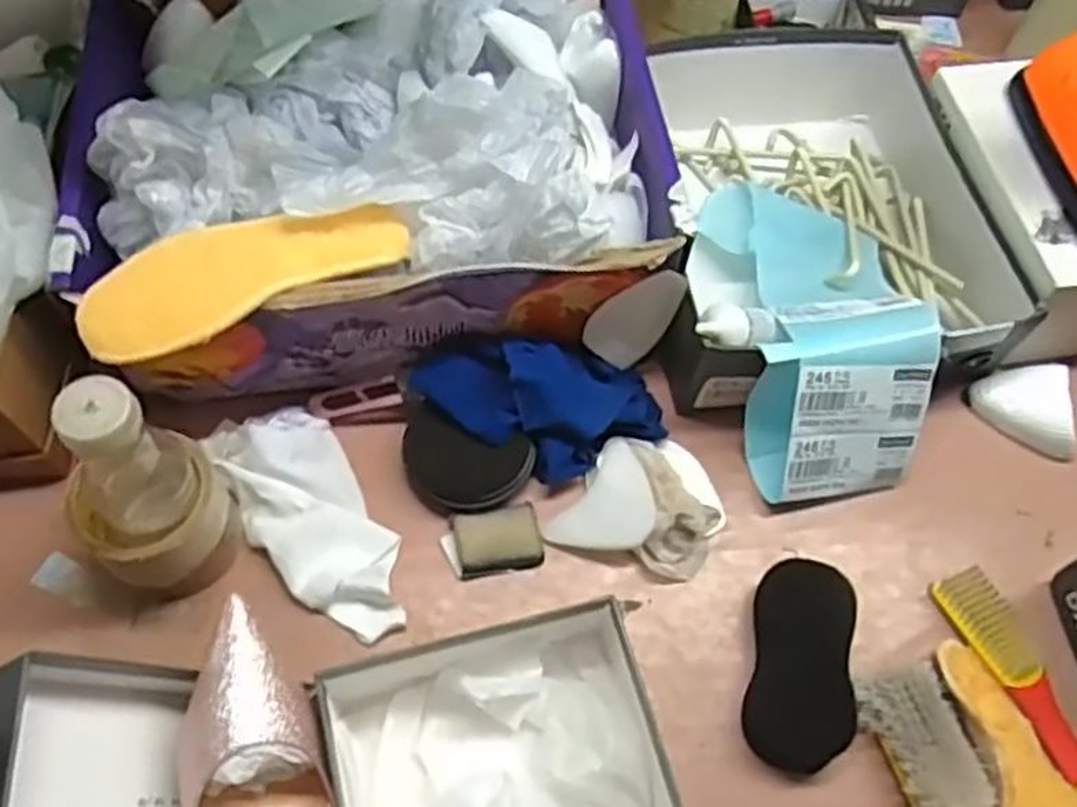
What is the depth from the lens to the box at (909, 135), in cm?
71.8
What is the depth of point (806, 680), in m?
0.560
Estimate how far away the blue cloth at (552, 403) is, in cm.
62.9
